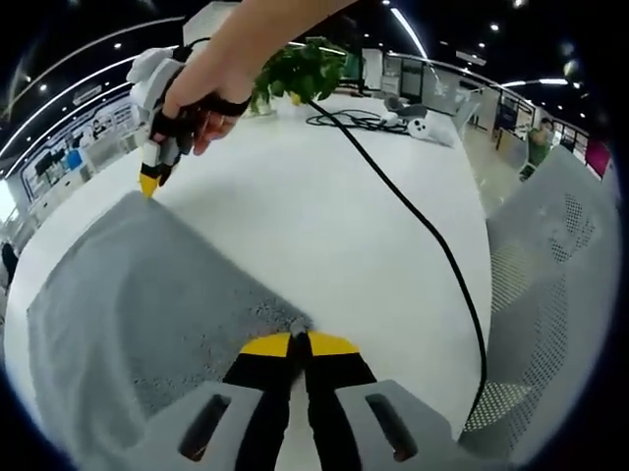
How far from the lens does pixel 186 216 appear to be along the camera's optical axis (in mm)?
228

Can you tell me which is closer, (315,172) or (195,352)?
(195,352)

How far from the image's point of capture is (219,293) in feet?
0.484

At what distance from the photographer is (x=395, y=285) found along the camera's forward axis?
5.99 inches

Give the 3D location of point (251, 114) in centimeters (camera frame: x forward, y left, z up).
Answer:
(67.6, 22.2, 48.4)

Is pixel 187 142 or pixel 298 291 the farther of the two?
pixel 187 142

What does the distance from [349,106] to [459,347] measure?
40.24 inches

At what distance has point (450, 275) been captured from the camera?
153 millimetres

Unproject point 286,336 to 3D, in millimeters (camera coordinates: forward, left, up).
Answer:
(103, 12, -51)

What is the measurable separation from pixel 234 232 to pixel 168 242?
0.077 m

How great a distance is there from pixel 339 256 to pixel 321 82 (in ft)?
1.867

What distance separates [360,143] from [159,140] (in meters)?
0.367

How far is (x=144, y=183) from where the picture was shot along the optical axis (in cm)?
20.7

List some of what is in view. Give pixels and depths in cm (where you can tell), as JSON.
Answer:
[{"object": "grey mesh chair", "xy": [550, 275]}, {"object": "broad white table", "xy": [324, 216], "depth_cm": 21.6}, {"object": "grey towel", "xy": [138, 294], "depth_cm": 14.0}, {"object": "leafy green plant", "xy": [300, 69], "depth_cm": 46.7}, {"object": "black cable", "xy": [411, 207]}]

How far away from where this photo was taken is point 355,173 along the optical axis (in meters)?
0.290

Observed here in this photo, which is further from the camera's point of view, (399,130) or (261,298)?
(399,130)

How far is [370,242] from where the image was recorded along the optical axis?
0.611 feet

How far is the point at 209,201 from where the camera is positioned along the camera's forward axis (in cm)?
24.9
